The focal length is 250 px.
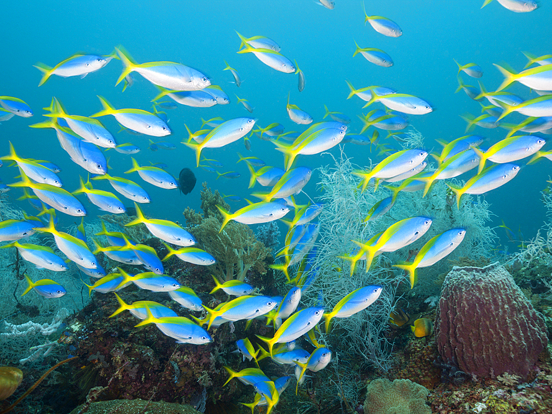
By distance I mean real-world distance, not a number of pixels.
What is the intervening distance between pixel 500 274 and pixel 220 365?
3.81m

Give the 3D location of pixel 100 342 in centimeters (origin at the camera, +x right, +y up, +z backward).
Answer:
(-237, -183, -329)

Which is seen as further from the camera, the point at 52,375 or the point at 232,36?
the point at 232,36

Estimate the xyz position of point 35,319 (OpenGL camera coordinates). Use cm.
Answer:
(-526, -246, -530)

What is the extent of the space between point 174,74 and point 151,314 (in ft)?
8.81

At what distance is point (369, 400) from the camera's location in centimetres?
300

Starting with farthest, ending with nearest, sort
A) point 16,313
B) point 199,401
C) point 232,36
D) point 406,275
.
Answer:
point 232,36 → point 16,313 → point 406,275 → point 199,401

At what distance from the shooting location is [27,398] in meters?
3.48

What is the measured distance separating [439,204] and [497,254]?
3684 mm

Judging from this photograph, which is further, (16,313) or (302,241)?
(16,313)

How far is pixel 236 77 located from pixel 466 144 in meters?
4.60

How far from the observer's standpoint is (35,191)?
10.1ft

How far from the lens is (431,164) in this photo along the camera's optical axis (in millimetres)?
6561

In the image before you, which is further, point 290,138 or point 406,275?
point 290,138

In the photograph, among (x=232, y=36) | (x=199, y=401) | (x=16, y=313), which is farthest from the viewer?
(x=232, y=36)

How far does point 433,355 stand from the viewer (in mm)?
3301

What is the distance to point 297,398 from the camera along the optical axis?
411cm

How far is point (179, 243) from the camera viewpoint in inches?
122

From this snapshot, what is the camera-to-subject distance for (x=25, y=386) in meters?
3.63

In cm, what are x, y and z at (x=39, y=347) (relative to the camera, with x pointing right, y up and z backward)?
(-352, -209, -362)

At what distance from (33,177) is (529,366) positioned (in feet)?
20.8

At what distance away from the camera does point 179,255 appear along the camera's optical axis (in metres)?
3.10

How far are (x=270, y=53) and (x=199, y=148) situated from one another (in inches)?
78.8
